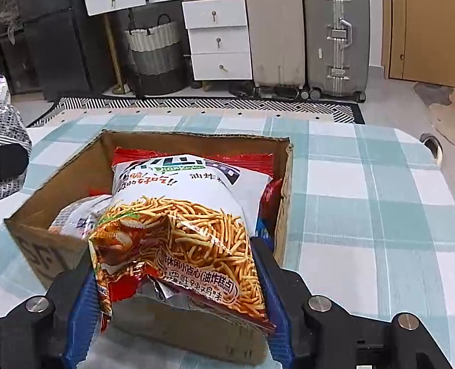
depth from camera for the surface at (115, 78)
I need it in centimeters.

249.5

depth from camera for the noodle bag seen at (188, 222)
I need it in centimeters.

9.7

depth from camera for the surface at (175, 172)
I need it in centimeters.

11.9

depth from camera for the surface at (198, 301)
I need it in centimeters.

9.9

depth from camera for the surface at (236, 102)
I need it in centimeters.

199.3

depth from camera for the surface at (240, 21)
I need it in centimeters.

181.2

